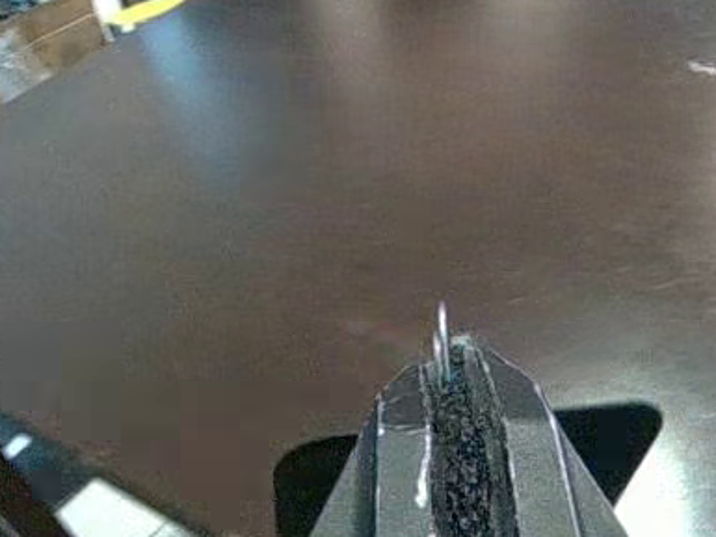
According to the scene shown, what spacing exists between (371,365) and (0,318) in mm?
222

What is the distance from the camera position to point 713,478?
0.23 meters

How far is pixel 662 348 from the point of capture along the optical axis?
0.27 metres

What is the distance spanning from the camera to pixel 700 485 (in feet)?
0.74

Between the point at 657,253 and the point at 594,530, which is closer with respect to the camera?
the point at 594,530

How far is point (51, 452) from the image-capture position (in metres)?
0.32

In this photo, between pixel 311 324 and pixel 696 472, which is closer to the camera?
pixel 696 472

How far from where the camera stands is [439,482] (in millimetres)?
78

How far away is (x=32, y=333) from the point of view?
380mm

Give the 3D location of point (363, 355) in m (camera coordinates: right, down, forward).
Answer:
(0.002, 0.036, 0.303)

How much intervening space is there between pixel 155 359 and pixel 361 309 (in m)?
0.10

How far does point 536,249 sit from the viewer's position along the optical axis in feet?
1.09

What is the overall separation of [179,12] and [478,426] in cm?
85.2

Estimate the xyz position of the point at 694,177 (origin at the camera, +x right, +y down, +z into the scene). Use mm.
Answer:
(161, -44, 355)

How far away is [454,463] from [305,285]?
27.3cm

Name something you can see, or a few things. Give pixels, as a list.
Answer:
- flat black hook plate (322, 480)

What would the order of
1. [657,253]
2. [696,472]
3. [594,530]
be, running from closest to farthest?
[594,530], [696,472], [657,253]

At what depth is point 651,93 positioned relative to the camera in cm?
42.6
